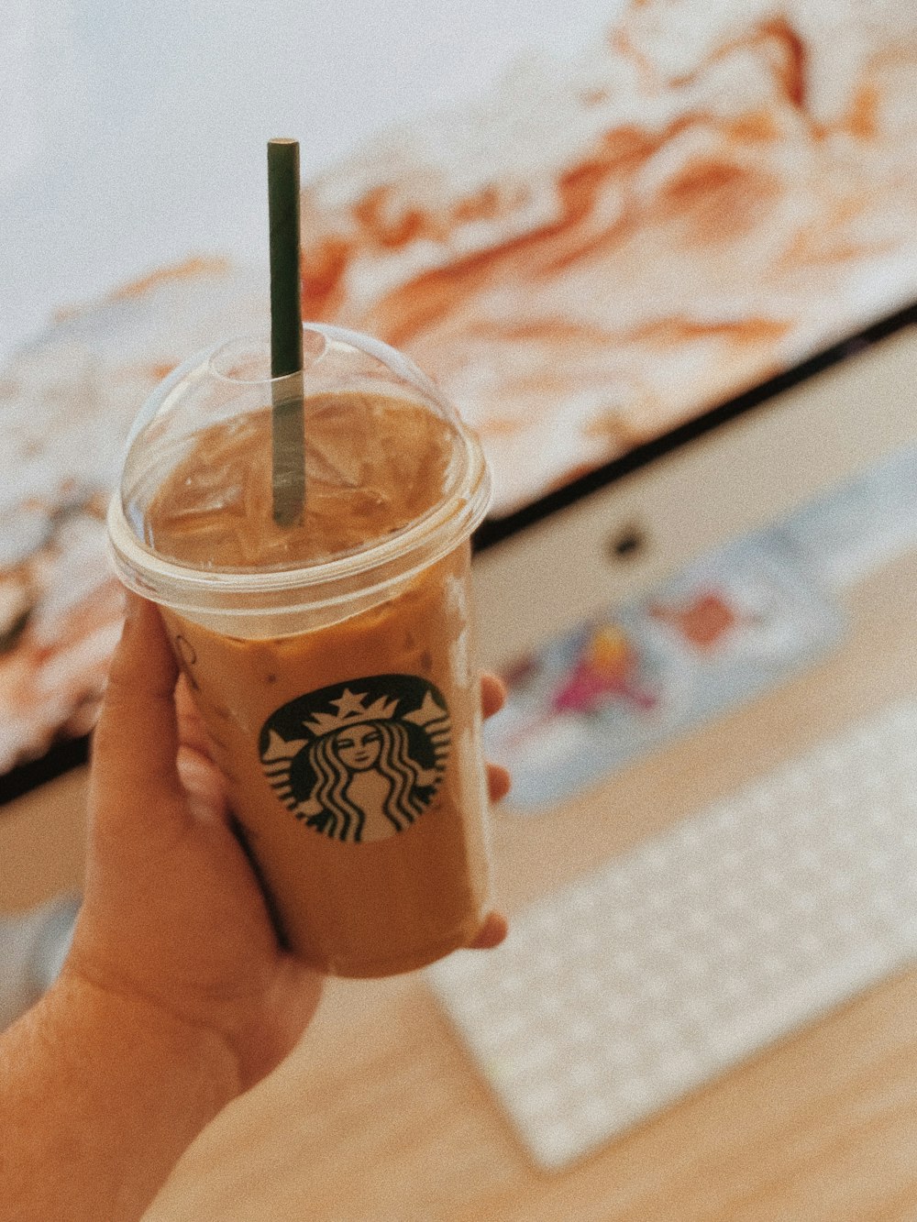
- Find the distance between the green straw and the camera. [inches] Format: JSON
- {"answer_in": 18.4}
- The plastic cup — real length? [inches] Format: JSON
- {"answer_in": 6.6}
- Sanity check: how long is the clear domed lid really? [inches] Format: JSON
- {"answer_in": 3.7}
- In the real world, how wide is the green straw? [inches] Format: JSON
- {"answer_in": 0.3}
